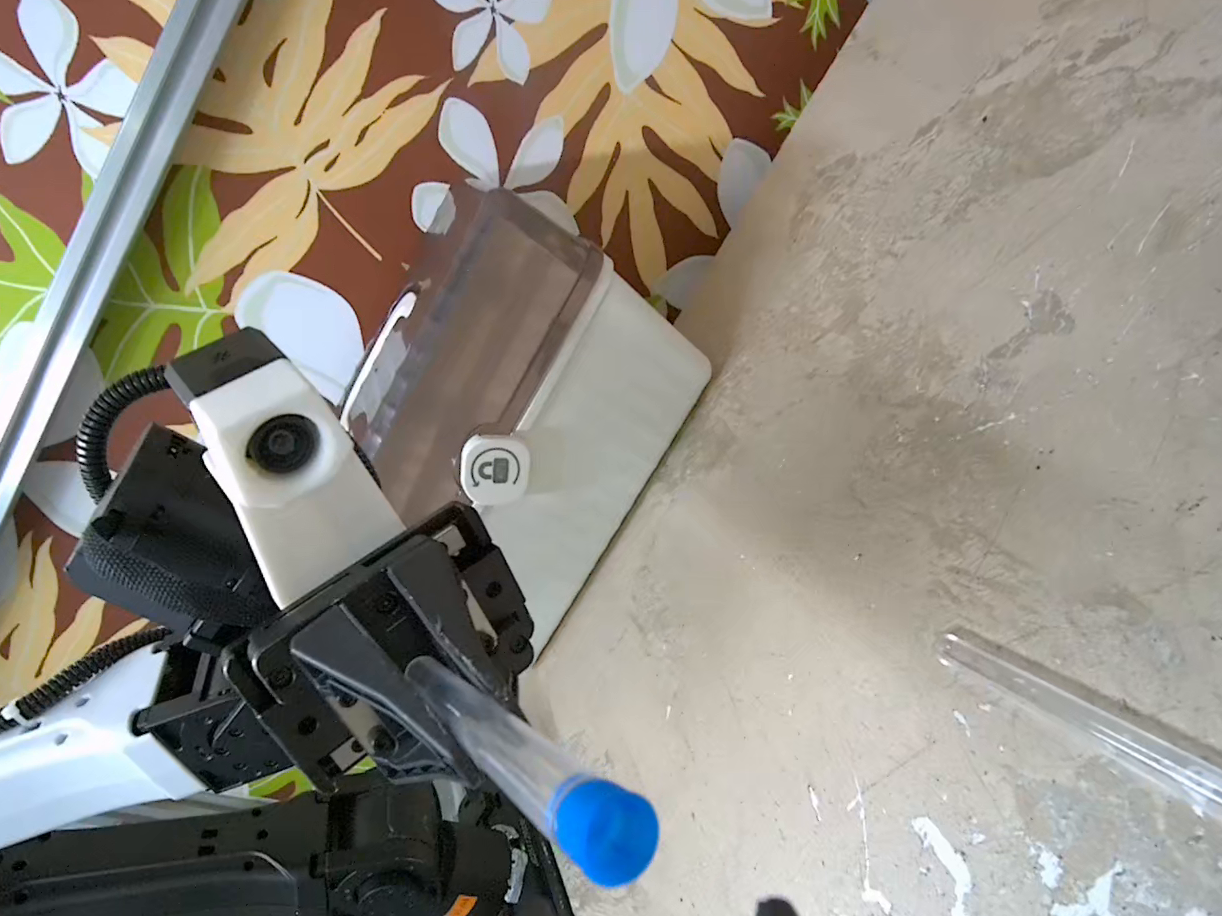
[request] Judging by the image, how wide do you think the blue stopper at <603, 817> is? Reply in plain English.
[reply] The blue stopper at <603, 817> is roughly 2.0 cm across.
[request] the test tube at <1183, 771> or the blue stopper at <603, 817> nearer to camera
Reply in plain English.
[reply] In the depth comparison of the test tube at <1183, 771> and the blue stopper at <603, 817>, the closer one is the blue stopper.
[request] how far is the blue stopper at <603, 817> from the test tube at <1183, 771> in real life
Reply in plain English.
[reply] As the crow flies, the test tube at <1183, 771> to the blue stopper at <603, 817> is 24.7 cm.
